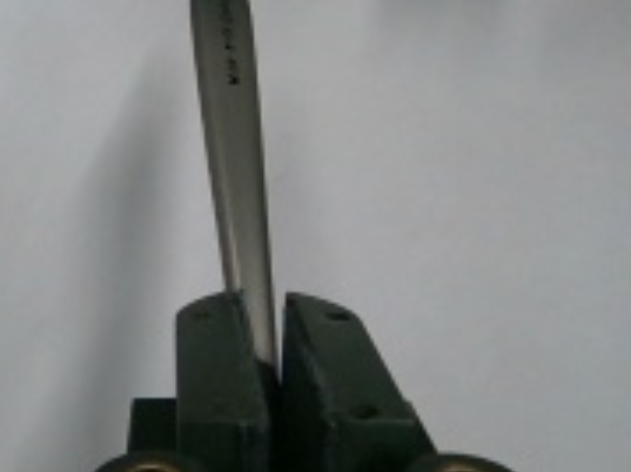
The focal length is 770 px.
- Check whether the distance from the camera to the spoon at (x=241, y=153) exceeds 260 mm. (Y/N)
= N.
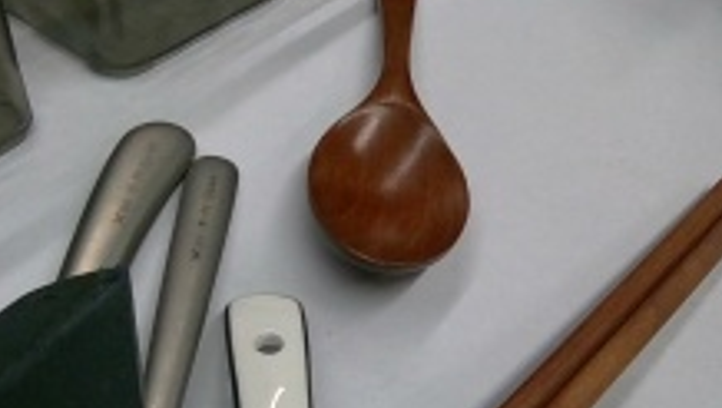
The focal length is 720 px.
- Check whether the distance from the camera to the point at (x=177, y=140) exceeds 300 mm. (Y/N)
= N.
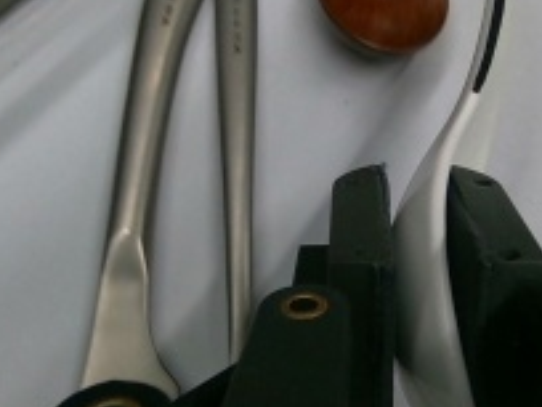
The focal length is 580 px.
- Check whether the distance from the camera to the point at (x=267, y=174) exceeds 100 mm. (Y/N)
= Y.
